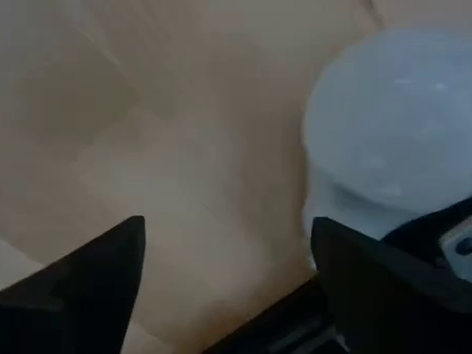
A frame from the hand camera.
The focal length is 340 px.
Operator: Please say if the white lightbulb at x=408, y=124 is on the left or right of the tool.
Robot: right
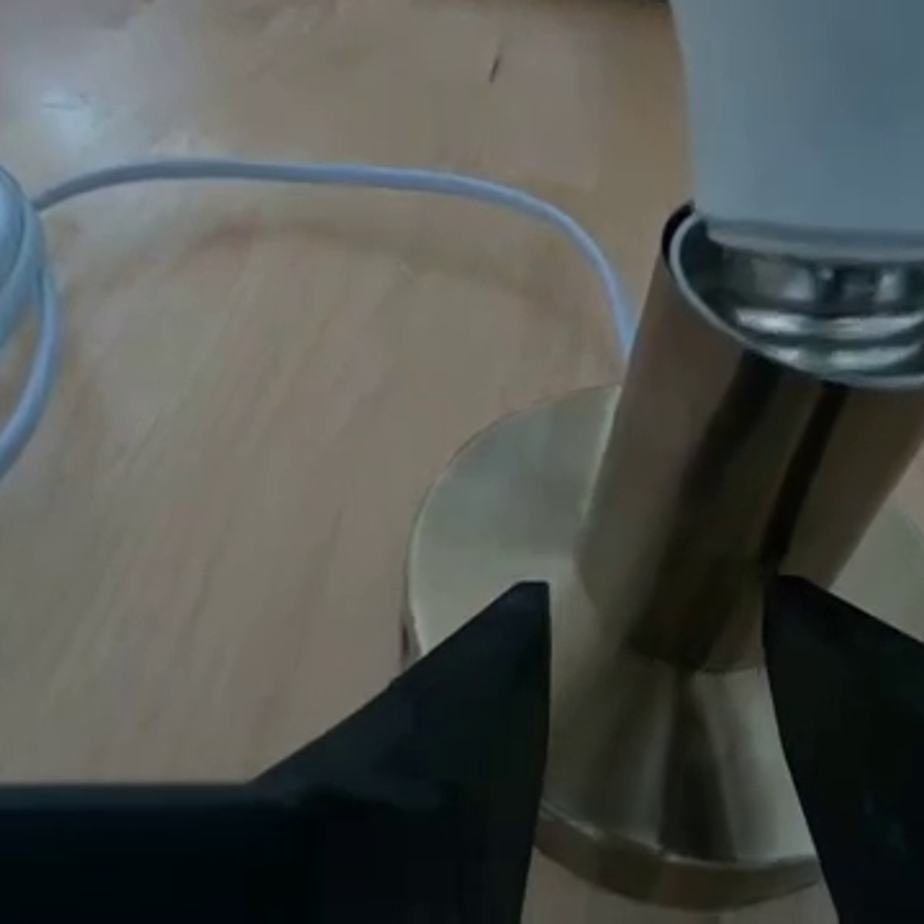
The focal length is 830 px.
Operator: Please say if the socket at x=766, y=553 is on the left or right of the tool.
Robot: right
